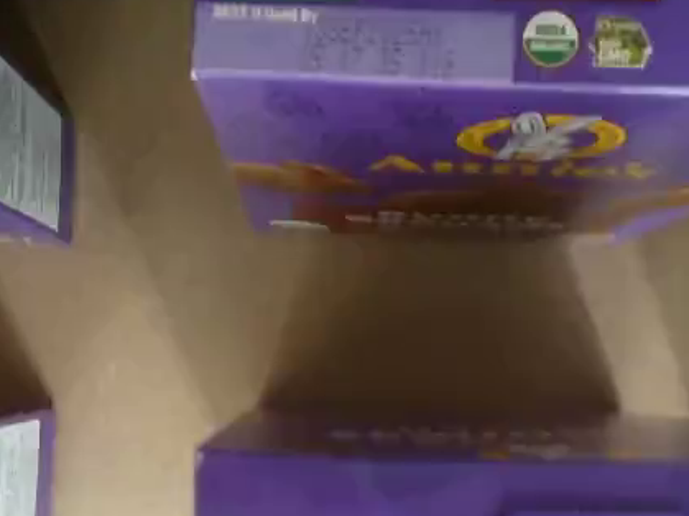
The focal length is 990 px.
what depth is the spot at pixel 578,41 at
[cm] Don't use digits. eighteen centimetres
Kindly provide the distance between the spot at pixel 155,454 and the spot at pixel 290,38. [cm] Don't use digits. twenty-two centimetres
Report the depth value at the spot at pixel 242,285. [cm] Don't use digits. thirty-seven centimetres
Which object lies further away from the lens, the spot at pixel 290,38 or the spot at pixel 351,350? the spot at pixel 351,350
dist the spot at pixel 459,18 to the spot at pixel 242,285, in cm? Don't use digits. twenty-one centimetres
